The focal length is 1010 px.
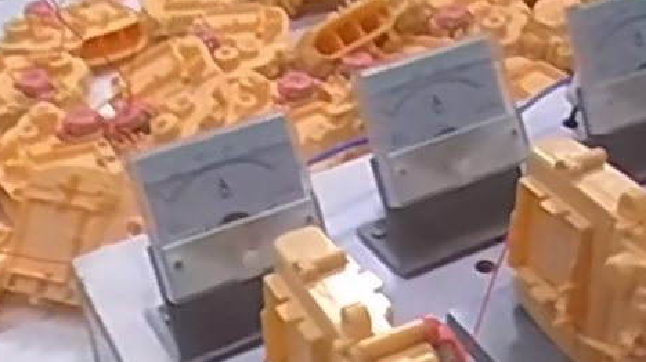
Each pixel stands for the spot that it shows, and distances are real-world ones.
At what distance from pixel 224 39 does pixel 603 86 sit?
0.298 m

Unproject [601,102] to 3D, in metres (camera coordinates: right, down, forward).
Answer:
(0.119, -0.034, 0.445)

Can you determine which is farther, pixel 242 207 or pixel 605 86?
pixel 605 86

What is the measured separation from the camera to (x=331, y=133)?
51.1 cm

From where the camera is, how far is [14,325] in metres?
0.496

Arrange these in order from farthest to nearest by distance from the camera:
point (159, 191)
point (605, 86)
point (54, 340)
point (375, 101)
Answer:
1. point (54, 340)
2. point (605, 86)
3. point (375, 101)
4. point (159, 191)

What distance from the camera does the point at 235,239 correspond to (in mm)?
367

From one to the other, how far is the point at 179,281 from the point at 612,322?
0.149 m

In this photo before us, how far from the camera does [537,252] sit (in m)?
0.369

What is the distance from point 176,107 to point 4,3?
0.287 metres

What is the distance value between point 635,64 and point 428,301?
0.464ft

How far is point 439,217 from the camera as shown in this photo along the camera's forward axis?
41.4cm

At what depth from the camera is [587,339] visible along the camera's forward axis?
0.353m

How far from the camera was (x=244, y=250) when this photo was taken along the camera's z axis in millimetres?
370

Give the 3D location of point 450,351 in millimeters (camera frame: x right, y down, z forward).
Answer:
(34, 47, 277)

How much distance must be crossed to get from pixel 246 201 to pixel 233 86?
26.1cm

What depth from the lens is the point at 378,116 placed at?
40.2 centimetres

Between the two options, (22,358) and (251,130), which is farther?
(22,358)

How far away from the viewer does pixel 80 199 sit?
19.50 inches

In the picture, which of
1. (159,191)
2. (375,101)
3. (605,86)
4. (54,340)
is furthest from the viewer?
(54,340)

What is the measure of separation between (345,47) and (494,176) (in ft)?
0.833

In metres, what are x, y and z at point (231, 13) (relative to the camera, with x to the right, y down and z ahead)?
(-0.064, -0.118, 0.708)

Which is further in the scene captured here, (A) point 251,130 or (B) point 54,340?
(B) point 54,340
